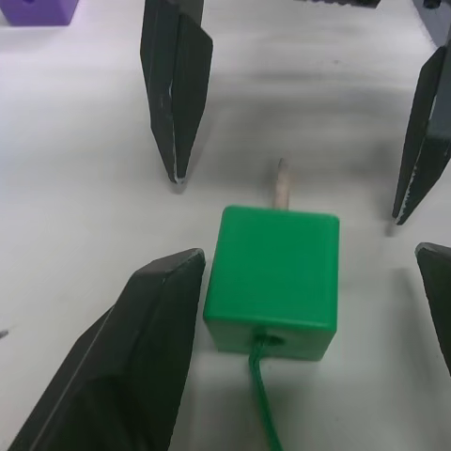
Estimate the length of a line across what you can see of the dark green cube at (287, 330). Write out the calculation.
True size ≈ 2.8 cm
Edges: (204, 321), (334, 335)
Apparent size = √((334 − 204)² + (335 − 321)²) = 131 px
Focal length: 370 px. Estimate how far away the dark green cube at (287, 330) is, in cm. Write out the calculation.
Distance from the camera = focal length × true size ÷ apparent size = 370 × 2.8 ÷ 131 = 7.9 cm
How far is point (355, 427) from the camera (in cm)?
8.8
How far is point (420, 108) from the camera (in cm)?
10.6
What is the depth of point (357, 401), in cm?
9.2
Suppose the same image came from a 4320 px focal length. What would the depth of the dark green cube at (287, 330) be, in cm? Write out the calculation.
Distance from the camera = focal length × true size ÷ apparent size = 4320 × 2.8 ÷ 131 = 92.3 cm
